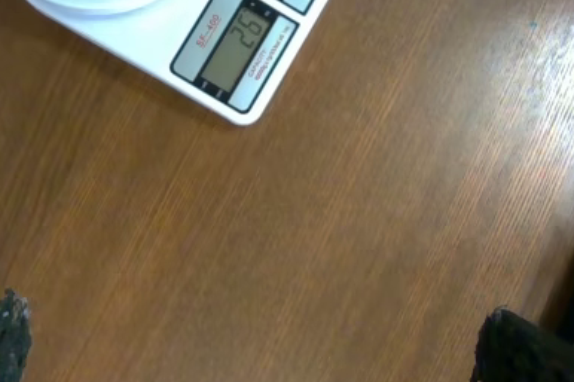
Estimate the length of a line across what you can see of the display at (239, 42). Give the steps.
Real size ≈ 5.1 cm
Edge pixels: (215, 83), (256, 15)
Size in the image = √((256 − 215)² + (83 − 15)²) = 79 px
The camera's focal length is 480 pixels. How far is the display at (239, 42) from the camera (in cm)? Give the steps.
Distance = focal length × real size / size in the image = 480 × 5.1 / 79 = 31.0 cm
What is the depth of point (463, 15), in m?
0.32
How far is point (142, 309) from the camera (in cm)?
30.1
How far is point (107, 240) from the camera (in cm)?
30.5
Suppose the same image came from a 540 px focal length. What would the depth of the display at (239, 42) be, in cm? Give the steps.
Distance = focal length × real size / size in the image = 540 × 5.1 / 79 = 34.9 cm
